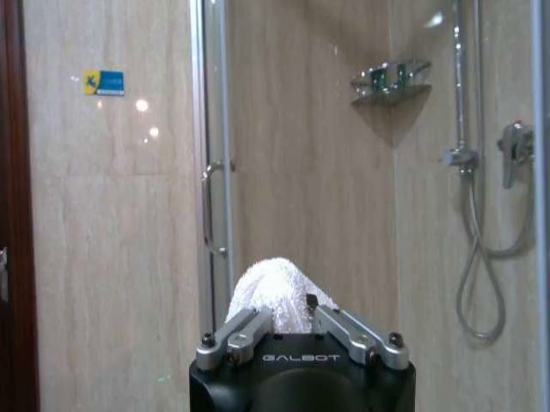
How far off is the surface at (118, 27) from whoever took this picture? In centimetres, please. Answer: The camera is 96.2 cm from the surface at (118, 27).
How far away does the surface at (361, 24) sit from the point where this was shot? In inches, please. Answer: Its depth is about 48.8 in.
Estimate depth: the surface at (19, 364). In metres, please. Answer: Looks like 0.858 m.
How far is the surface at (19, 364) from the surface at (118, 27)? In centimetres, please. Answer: Approximately 87.9 cm.
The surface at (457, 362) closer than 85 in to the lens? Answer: Yes.
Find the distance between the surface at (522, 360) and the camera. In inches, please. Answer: I'd say 30.8 in.
